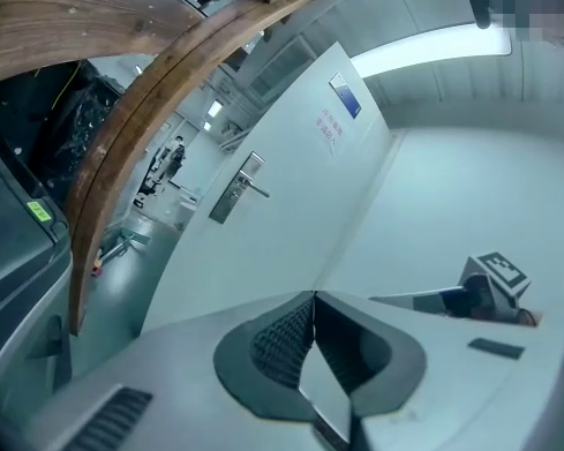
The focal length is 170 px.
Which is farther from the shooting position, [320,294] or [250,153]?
[250,153]

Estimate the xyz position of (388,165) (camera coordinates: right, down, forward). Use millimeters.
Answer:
(821, -461, 1145)

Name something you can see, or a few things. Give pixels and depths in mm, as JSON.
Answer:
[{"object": "lock plate", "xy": [233, 188], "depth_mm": 753}]

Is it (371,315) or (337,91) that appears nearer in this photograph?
(371,315)

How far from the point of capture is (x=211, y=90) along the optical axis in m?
2.864

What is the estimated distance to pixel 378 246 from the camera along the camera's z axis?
0.993 m

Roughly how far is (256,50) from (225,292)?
7.714ft

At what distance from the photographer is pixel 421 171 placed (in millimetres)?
924

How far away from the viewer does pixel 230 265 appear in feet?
2.852

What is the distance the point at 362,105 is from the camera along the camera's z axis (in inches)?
35.62

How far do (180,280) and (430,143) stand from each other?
1.793 metres

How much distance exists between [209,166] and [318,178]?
14.706 ft

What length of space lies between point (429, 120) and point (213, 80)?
11.412 ft

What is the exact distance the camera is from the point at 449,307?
104mm

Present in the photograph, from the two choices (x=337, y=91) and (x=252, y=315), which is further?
(x=337, y=91)

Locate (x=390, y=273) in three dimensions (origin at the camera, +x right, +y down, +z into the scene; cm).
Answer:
(61.2, 29.7, 87.9)

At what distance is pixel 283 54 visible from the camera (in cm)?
150.9

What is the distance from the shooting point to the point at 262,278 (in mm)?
987
